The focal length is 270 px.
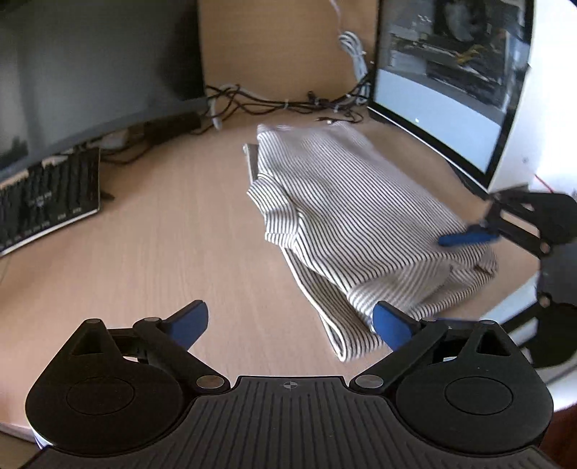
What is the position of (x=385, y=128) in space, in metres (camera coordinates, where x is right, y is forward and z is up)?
(0.199, 0.499, 0.225)

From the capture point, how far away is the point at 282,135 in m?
0.34

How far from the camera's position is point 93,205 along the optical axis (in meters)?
0.28

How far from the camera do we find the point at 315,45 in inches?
18.58

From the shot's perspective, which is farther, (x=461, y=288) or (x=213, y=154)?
(x=213, y=154)

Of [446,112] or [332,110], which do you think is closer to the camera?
[446,112]

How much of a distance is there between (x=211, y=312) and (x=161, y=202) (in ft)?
0.59

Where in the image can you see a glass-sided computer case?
[450,90]

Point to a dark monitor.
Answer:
[72,72]

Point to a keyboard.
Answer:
[47, 202]

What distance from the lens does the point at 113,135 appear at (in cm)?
40.9

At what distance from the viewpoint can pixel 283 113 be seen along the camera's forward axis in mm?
525

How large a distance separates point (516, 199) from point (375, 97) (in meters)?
0.47

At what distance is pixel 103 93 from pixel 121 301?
10.51 inches

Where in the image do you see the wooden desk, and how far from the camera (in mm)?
[144, 253], 253 mm

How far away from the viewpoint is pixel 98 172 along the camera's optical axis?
31.0cm

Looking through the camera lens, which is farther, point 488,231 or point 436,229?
point 436,229

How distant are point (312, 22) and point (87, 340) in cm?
62.2

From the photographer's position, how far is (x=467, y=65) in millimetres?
281

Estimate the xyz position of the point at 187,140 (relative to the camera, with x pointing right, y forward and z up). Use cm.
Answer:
(-18.6, 44.1, 17.6)

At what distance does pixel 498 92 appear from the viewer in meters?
0.24
